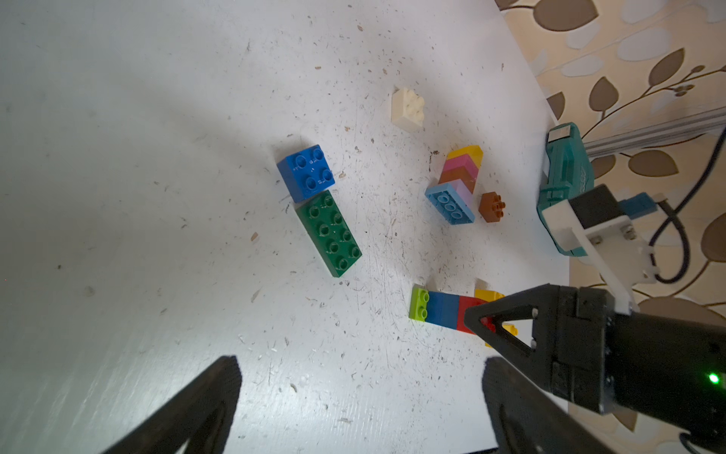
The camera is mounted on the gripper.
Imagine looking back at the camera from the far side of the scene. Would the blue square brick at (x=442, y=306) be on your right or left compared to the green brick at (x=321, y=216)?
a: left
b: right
a

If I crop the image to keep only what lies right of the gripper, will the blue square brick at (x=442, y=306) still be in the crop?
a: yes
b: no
a

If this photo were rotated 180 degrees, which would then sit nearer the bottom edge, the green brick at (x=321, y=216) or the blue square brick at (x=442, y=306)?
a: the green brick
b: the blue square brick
a

